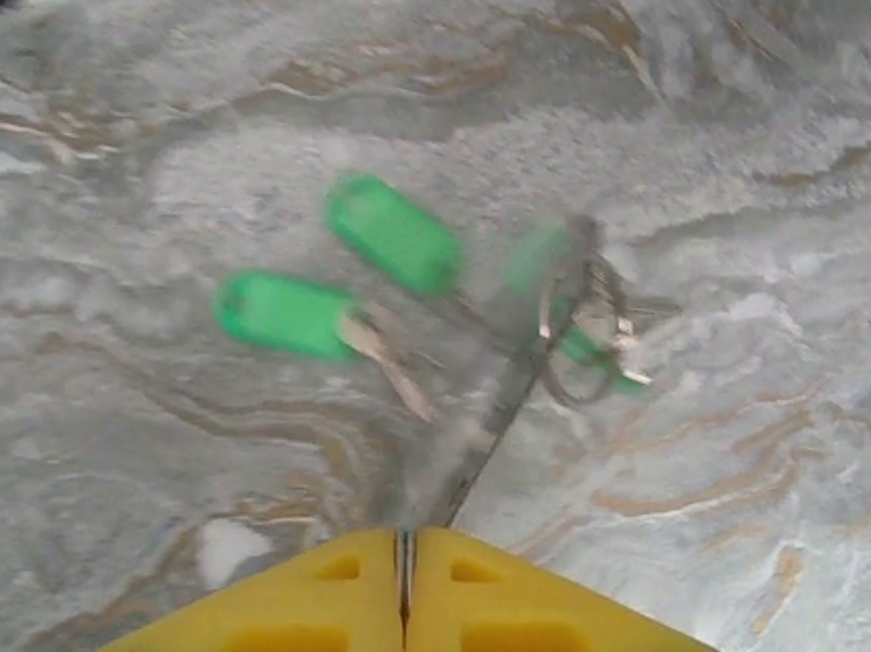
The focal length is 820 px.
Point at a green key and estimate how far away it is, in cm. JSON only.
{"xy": [382, 226], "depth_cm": 25.4}
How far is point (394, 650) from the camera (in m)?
0.065
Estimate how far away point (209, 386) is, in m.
0.252
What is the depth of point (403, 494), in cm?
23.2
